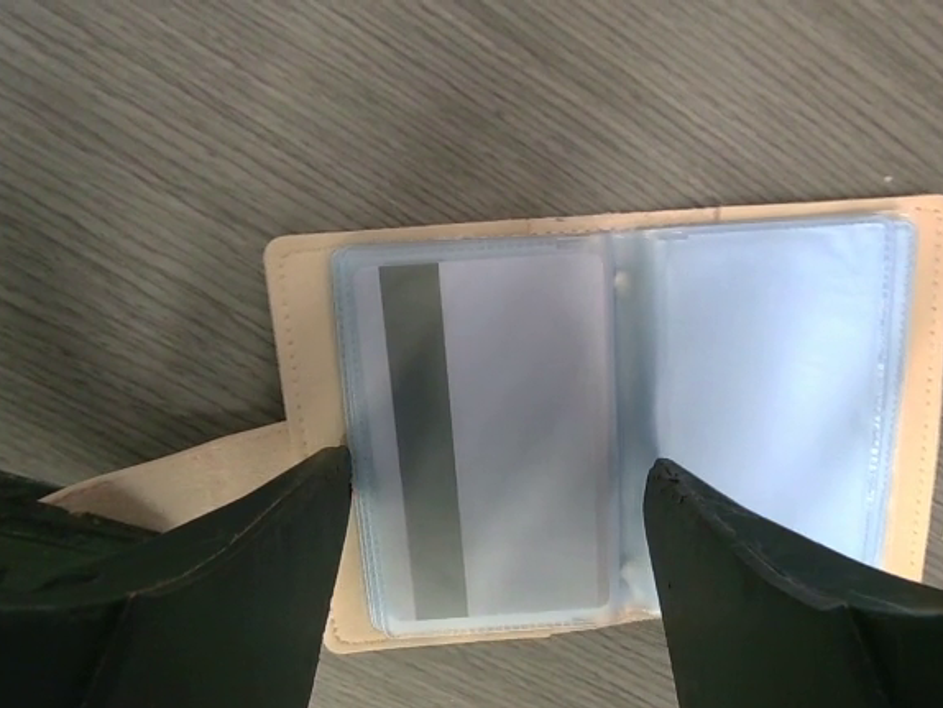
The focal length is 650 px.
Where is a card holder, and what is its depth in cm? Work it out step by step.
Position in the image: (524, 373)
Endpoints: (351, 442), (894, 410)
Size in pixels = √((894 − 351)² + (442 − 410)²) = 544 px
True size ≈ 13.5 cm
Distance from the camera = focal length × true size ÷ size in pixels = 650 × 13.5 ÷ 544 = 16.1 cm
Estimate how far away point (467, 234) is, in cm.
14.6
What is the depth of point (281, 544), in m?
0.10
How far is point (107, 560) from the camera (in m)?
0.08
